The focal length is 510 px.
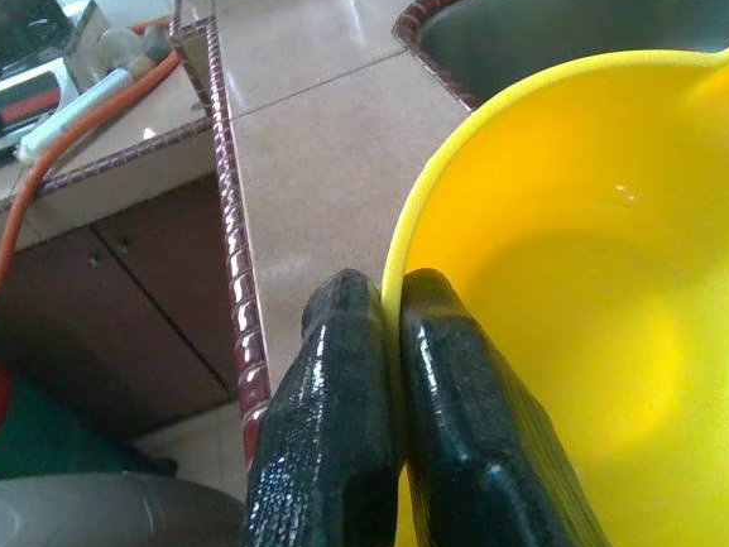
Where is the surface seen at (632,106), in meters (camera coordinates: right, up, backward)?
(0.059, 0.037, -0.112)

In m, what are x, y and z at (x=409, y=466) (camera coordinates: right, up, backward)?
(0.006, -0.026, -0.069)

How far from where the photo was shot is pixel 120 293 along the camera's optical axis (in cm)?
85.0

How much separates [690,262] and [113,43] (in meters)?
0.805

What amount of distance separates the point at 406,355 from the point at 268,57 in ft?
1.437

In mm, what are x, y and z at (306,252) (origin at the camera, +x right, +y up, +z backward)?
(-29, 11, -255)

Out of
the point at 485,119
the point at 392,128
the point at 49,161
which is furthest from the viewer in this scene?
the point at 49,161

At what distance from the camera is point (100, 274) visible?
2.663ft

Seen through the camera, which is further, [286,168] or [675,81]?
[286,168]

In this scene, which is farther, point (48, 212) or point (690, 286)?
point (48, 212)

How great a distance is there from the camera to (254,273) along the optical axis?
0.255 metres

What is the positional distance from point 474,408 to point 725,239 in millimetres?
110

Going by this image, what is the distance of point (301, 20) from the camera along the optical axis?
1.617ft

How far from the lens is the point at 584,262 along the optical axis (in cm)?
13.8

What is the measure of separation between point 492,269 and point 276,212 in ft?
0.576

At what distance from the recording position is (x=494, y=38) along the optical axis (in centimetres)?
46.1

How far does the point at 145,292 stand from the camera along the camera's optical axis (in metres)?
0.857

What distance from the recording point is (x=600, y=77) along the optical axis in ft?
0.322

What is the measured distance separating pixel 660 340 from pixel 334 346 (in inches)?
4.33

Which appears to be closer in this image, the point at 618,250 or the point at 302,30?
the point at 618,250

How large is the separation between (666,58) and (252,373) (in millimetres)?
176

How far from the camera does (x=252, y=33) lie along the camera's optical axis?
1.662 ft

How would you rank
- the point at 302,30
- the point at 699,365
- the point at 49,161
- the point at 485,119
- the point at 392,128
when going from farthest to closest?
the point at 49,161, the point at 302,30, the point at 392,128, the point at 699,365, the point at 485,119
